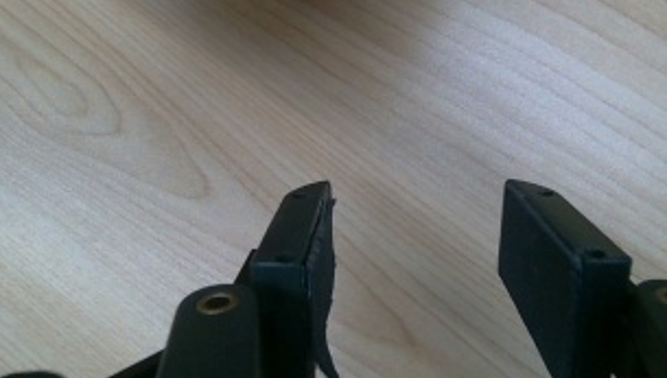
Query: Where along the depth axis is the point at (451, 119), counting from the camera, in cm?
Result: 15.3
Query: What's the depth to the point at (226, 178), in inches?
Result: 6.2
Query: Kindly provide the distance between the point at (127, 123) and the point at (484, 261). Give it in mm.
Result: 124
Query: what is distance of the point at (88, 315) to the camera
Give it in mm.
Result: 155
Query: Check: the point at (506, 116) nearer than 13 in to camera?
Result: yes
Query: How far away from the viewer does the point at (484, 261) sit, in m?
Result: 0.146
